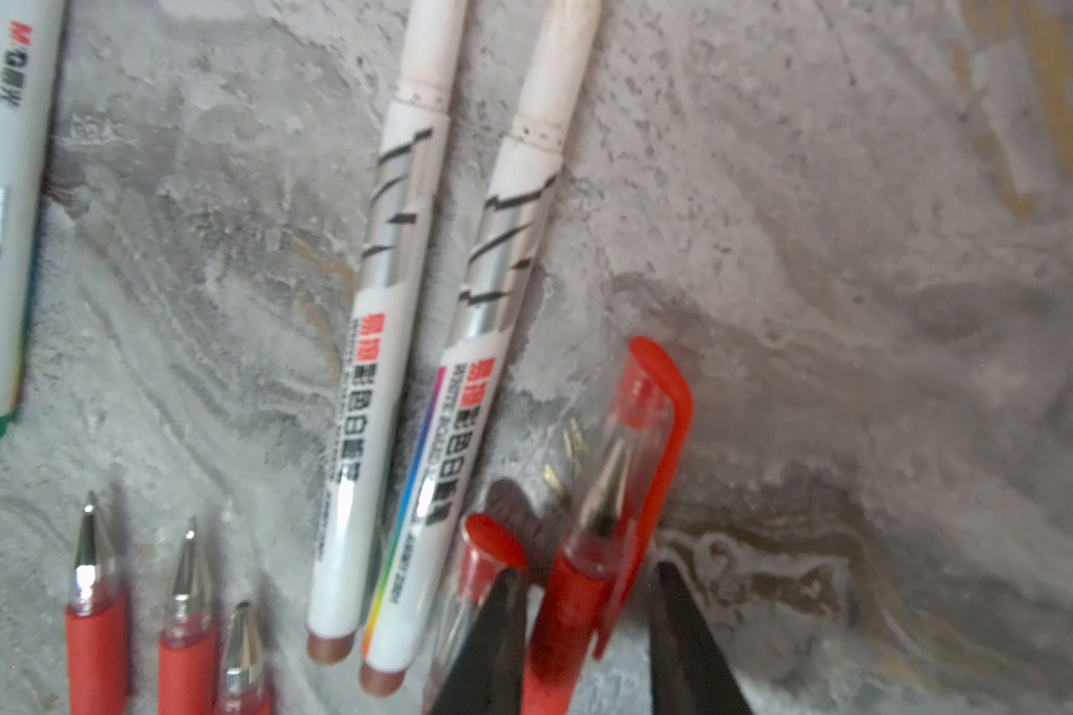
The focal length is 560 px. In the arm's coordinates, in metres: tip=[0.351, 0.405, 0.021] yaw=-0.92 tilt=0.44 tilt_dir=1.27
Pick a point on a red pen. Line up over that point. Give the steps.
Red pen: pixel (95, 615)
Where the gripper would land: (595, 598)
Gap right in the image: about -0.114 m
Gap up in the image: about -0.021 m
Image right, in the arm's axes = (cos(yaw), sin(yaw)) = (cos(-0.92), sin(-0.92)) = (0.606, -0.796)
Image up, in the arm's axes = (-sin(yaw), cos(yaw)) = (0.796, 0.606)
Move = gap right * image right + gap up * image up = -0.114 * (0.606, -0.796) + (-0.021) * (0.796, 0.606) = (-0.086, 0.078) m
New position = tip + move = (0.351, 0.405) + (-0.086, 0.078) = (0.265, 0.483) m
Length of the move = sqrt((-0.086)^2 + 0.078^2) = 0.116 m
Lined up already (within 0.02 m)? 0.116 >= 0.02, so no
